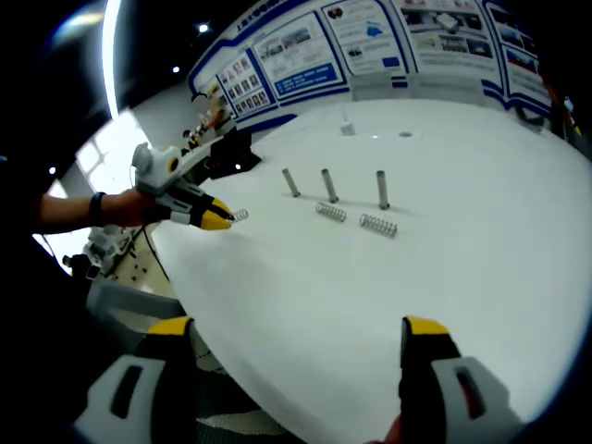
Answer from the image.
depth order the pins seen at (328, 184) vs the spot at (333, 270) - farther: the pins seen at (328, 184)
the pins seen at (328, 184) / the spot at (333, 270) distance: 136 millimeters
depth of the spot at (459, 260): 160 millimeters
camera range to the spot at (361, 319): 167 millimeters
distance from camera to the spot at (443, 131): 368 millimeters
